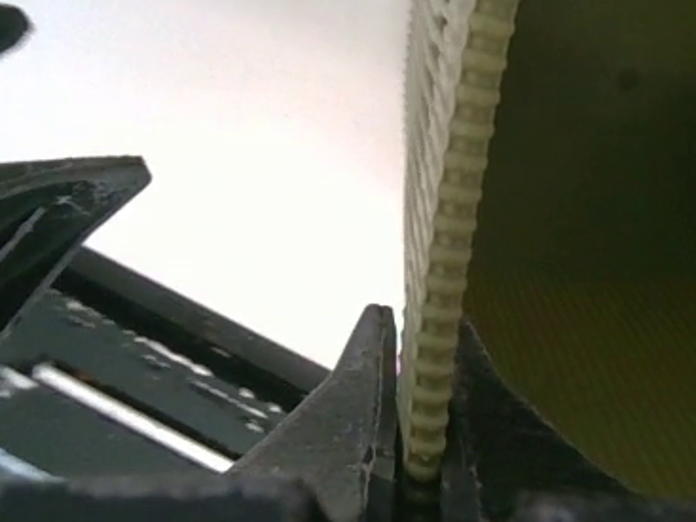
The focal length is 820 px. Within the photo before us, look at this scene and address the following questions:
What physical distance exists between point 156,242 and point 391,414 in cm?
39.7

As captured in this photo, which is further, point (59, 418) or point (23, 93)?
point (59, 418)

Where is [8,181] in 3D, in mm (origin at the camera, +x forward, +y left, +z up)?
(245, 97, 23)

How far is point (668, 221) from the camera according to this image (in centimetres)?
25.4

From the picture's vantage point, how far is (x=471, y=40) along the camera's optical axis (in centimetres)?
7.6

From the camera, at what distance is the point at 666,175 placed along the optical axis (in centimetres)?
25.2

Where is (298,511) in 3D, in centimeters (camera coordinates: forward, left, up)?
(3.6, 0.2, -1.1)

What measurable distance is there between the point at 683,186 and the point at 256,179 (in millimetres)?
251

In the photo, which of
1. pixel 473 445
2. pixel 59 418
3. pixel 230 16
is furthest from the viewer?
pixel 59 418

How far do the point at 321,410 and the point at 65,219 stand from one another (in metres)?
0.20

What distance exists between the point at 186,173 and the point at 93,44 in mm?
83

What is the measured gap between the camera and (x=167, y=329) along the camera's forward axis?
492 mm

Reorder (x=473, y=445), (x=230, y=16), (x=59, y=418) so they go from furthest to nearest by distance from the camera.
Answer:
(x=59, y=418), (x=230, y=16), (x=473, y=445)

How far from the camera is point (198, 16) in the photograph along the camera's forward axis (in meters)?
0.43

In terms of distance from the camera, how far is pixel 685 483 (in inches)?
7.32

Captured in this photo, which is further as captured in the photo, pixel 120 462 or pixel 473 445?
pixel 120 462

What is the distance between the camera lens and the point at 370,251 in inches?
17.62

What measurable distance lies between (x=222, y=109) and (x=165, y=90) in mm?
33

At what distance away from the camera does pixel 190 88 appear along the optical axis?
1.446 feet

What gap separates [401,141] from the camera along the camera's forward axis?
0.42 m

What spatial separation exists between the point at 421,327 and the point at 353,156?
0.35 metres

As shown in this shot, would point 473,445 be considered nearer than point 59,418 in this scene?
Yes

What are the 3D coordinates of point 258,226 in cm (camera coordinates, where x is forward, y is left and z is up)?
(45.8, 4.8, 1.9)
